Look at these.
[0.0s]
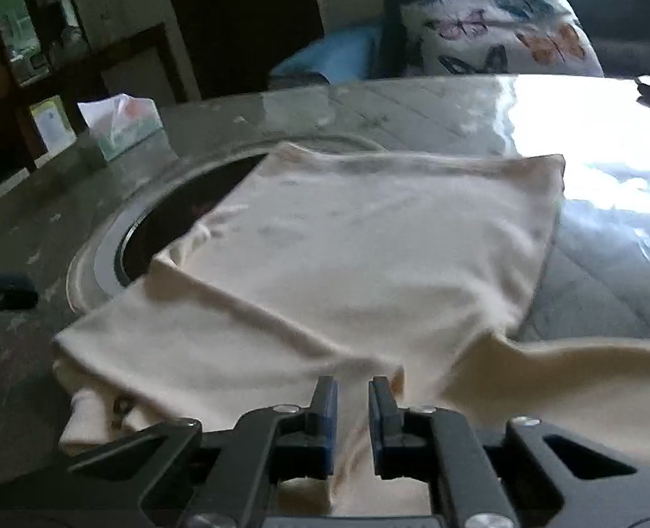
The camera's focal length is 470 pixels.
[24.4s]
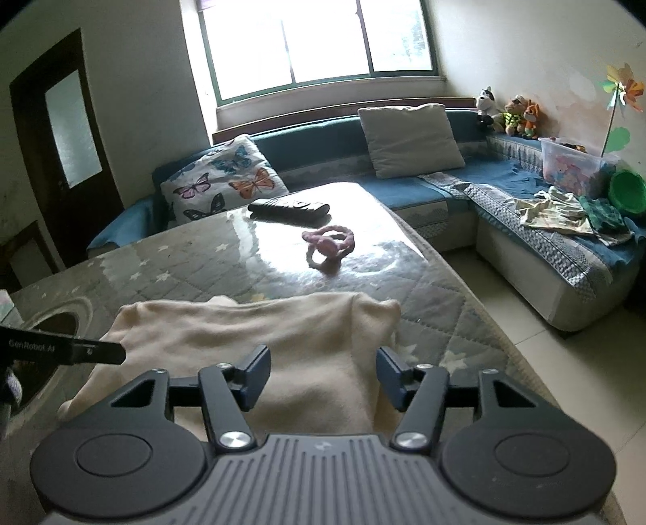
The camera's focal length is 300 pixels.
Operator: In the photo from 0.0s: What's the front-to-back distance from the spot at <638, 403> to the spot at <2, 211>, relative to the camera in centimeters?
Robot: 46.3 centimetres
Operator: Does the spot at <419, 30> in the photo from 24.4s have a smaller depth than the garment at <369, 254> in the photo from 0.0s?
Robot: Nope
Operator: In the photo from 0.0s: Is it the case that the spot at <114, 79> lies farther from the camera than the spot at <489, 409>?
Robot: Yep
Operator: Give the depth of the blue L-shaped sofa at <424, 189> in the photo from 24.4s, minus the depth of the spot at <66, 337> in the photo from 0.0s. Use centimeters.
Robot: 110.4 centimetres
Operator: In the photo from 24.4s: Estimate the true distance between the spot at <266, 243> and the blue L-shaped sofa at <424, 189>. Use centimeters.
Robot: 120.8 centimetres
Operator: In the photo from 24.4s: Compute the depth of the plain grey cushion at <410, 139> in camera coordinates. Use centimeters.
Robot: 160.2 centimetres
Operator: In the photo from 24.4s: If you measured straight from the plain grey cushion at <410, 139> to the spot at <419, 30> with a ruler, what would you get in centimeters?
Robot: 157.1 centimetres
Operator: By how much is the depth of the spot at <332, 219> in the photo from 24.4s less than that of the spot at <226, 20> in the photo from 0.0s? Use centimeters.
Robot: 193.5 centimetres
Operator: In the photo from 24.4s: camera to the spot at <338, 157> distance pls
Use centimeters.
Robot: 172.5 centimetres
